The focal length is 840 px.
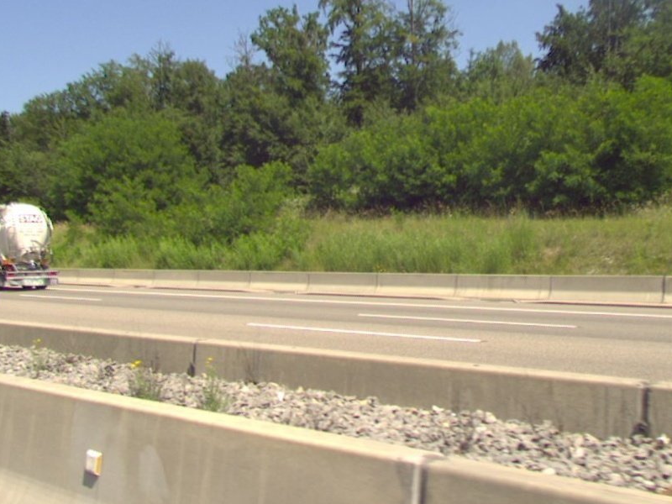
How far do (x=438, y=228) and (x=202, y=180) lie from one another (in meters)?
39.3

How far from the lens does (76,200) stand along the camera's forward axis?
72.0 metres

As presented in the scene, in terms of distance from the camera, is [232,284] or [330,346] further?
[232,284]

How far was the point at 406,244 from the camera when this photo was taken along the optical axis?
34344 mm

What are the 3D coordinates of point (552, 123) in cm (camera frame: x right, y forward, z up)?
(1021, 3942, 589)

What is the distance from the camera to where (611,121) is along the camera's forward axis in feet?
148

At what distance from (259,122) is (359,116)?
14.0m

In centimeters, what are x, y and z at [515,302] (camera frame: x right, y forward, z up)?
(558, 2594, -153)

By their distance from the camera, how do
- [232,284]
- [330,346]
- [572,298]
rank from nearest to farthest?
1. [330,346]
2. [572,298]
3. [232,284]

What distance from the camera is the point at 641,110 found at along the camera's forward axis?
126ft

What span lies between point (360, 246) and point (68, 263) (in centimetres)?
1277

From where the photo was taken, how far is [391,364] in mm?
11202

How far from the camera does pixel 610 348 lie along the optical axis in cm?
1314

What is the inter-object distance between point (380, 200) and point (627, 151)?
557 inches

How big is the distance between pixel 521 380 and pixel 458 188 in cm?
3441

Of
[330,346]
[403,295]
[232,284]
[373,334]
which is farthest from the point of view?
[232,284]

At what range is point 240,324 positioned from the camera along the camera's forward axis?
18651 millimetres

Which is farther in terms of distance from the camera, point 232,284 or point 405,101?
point 405,101

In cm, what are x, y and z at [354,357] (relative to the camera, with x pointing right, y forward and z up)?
(27, 1232, -150)

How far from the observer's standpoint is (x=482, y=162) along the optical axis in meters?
43.4

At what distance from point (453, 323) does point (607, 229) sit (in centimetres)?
1524

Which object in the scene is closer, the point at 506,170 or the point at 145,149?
the point at 506,170

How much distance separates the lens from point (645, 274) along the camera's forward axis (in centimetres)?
2747
